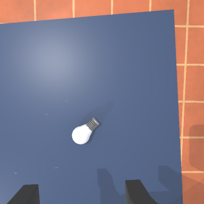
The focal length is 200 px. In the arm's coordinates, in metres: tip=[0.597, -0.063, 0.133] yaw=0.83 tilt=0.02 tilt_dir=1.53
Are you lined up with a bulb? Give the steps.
Bulb: pixel (84, 131)
Spot straight below the gripper: (88, 134)
Offset right in the image ≈ -0.005 m
Offset up in the image ≈ 0.005 m
Image right, in the arm's axes = (cos(yaw), sin(yaw)) = (cos(0.83), sin(0.83)) = (0.675, 0.738)
Image up, in the arm's axes = (-sin(yaw), cos(yaw)) = (-0.738, 0.675)
Move = offset right × image right + offset up × image up = -0.005 × (0.675, 0.738) + 0.005 × (-0.738, 0.675) = (-0.007, 0.000) m
New position = tip + move = (0.597, -0.063) + (-0.007, 0.000) = (0.590, -0.063) m
Length of the move = √((-0.007)² + 0.000²) = 0.007 m
Lined up (within 0.02 m)? 0.007 < 0.02, so yes
